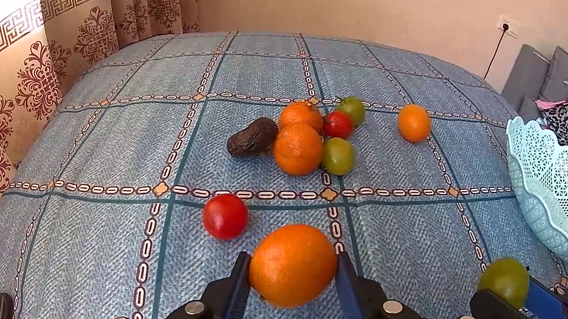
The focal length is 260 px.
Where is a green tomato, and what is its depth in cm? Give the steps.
Position in the image: (339, 153)
Opposite edges: (338, 137), (338, 175)
Apparent size = 175 - 137 = 38 px
Real size: about 3.0 cm
Depth = focal length * real size / apparent size = 260 * 3.0 / 38 = 20.5 cm
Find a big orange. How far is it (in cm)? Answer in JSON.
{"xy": [293, 265], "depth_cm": 10.5}
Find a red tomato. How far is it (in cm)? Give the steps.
Position in the image: (225, 212)
Opposite edges: (202, 217), (248, 217)
Apparent size = 248 - 202 = 46 px
Real size: about 2.9 cm
Depth = focal length * real size / apparent size = 260 * 2.9 / 46 = 16.4 cm
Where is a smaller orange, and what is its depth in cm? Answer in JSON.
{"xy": [414, 121], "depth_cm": 23.0}
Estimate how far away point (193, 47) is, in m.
0.344
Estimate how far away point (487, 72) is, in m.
1.023
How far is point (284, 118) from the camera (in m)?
0.210
